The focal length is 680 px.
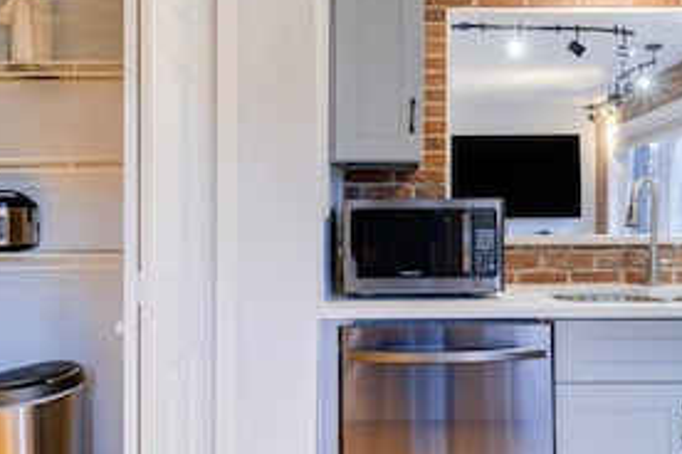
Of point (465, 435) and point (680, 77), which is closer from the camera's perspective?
point (465, 435)

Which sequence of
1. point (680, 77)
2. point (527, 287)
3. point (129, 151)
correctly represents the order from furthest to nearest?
point (680, 77), point (527, 287), point (129, 151)

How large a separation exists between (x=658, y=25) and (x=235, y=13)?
2272 millimetres

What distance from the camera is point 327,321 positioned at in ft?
6.70

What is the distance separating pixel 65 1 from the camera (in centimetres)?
274

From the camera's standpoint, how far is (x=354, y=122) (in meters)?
2.33

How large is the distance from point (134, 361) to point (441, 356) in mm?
820

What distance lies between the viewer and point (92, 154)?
9.01 feet

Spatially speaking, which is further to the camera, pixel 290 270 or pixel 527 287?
pixel 527 287

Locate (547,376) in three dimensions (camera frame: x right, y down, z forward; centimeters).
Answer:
(62, 45, 197)

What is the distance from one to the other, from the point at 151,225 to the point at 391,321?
73 centimetres

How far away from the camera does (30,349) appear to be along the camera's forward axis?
2.80 m

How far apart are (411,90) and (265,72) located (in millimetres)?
558

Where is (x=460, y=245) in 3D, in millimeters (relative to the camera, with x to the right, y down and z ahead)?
(394, 59, 2135)

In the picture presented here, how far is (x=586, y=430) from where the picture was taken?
1963 millimetres

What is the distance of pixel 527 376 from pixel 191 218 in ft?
3.46

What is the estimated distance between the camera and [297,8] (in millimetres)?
1962

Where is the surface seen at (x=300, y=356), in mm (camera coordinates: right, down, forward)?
(-99, 366, 1970)

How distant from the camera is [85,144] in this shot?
2749mm

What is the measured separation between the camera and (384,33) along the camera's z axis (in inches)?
90.9

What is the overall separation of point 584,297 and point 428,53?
43.9 inches

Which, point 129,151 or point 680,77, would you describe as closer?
point 129,151

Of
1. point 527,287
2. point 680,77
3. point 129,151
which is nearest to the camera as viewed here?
point 129,151
